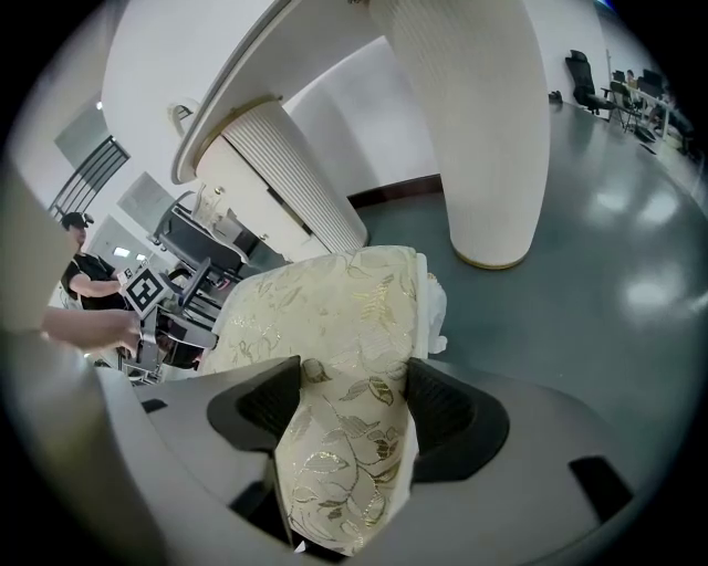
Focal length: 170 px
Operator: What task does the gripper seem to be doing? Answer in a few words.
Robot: Gripping a patterned, cloth-like item
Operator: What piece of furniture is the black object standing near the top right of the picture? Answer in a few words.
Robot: An office chair
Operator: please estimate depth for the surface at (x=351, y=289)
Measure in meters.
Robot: about 0.112 m
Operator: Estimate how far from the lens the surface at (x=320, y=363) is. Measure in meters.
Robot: about 0.095 m
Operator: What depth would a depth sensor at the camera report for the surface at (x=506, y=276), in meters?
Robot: about 0.411 m
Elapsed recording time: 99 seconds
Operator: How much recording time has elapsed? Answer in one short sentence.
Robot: The elapsed recording time is 99 seconds.
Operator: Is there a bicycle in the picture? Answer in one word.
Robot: No
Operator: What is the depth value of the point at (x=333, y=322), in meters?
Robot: about 0.105 m
